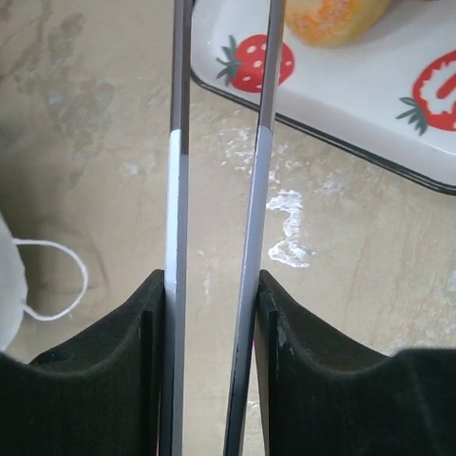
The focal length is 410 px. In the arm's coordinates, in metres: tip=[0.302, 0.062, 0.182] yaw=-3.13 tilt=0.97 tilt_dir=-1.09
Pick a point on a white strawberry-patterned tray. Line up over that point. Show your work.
White strawberry-patterned tray: pixel (452, 97)
Spot straight below the gripper: (345, 242)
Offset right in the image: about 0.064 m
Offset up in the image: about 0.091 m
Image right, in the arm's axes = (cos(yaw), sin(yaw)) = (cos(-3.13), sin(-3.13)) = (-1.000, -0.012)
Image up, in the arm's axes = (-sin(yaw), cos(yaw)) = (0.012, -1.000)
Move = offset right * image right + offset up * image up = 0.064 * (-1.000, -0.012) + 0.091 * (0.012, -1.000) = (-0.063, -0.092) m
Goal = tip + move = (0.302, 0.062) + (-0.063, -0.092) = (0.239, -0.030) m
Length of the move = sqrt((-0.063)^2 + (-0.092)^2) = 0.112 m
Lined up before the move (within 0.02 m)? 0.112 >= 0.02, so no
